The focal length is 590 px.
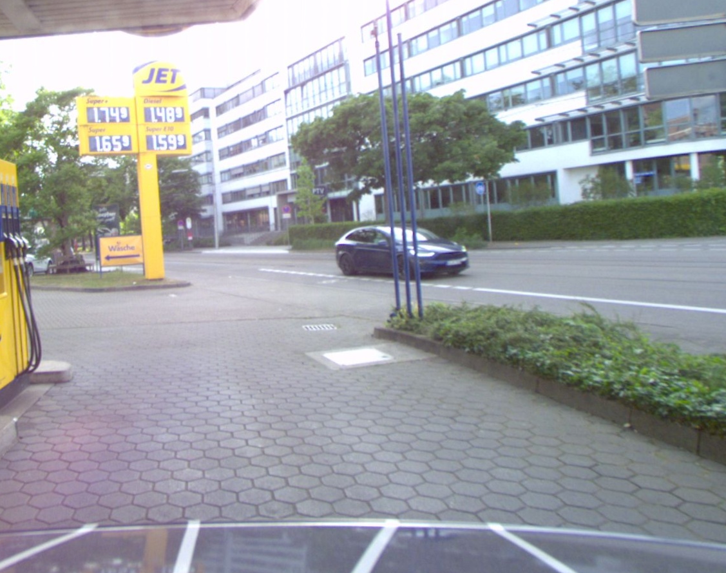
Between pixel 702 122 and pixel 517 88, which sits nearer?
pixel 702 122

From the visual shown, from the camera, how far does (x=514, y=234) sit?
115ft

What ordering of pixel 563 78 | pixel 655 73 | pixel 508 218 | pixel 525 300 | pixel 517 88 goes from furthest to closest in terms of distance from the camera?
1. pixel 517 88
2. pixel 563 78
3. pixel 508 218
4. pixel 525 300
5. pixel 655 73

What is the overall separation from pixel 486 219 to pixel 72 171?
23.2 m

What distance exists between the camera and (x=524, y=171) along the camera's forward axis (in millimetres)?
43678

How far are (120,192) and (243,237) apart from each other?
17.0 meters

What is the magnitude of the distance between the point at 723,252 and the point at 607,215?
27.6 ft

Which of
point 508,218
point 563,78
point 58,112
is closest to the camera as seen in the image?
point 58,112

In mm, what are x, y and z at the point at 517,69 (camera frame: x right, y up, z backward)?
(9798, 14737, -42829)

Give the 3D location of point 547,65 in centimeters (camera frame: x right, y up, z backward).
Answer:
(1116, 1430, -4127)

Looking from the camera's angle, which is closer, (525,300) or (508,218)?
(525,300)

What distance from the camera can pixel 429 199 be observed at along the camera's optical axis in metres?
50.5

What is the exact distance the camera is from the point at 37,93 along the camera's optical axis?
2309 centimetres

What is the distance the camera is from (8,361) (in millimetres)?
4967

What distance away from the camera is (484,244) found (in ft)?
105

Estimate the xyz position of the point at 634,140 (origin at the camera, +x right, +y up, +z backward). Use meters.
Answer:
(15.45, 9.01, -40.65)

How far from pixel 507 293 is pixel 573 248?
47.5 feet

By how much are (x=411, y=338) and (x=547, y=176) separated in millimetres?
42775

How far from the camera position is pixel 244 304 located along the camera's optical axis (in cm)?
1449

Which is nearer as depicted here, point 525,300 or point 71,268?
point 525,300

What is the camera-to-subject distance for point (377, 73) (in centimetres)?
844

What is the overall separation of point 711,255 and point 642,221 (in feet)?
26.3

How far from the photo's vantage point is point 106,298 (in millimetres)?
16719
